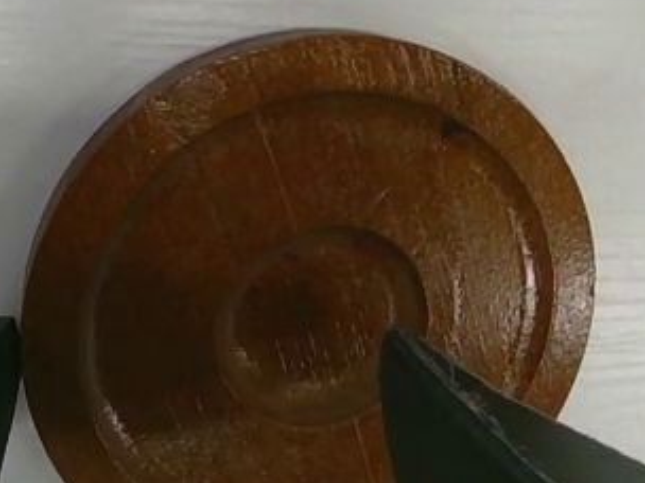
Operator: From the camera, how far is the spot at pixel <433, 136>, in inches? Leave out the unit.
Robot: 6.0
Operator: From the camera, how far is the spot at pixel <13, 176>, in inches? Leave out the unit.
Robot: 5.4
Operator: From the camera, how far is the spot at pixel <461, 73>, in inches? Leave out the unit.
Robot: 5.8
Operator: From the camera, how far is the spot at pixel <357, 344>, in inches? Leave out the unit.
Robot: 6.3
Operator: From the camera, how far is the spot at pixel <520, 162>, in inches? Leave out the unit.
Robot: 6.2
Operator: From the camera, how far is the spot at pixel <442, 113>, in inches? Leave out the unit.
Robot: 5.9
